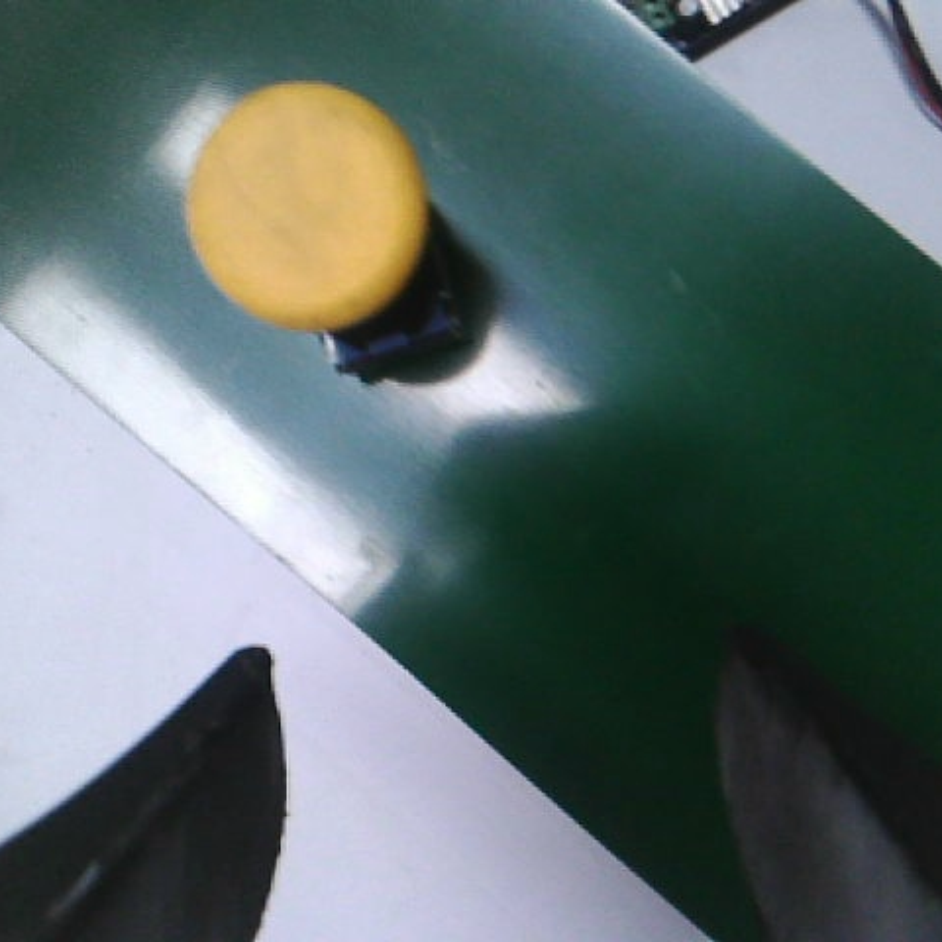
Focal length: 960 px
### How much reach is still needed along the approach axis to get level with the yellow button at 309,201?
51 millimetres

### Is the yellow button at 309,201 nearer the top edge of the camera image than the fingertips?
yes

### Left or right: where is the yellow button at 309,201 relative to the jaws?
left

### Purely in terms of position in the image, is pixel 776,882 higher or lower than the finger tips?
lower

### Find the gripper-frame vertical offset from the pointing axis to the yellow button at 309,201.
up by 55 millimetres

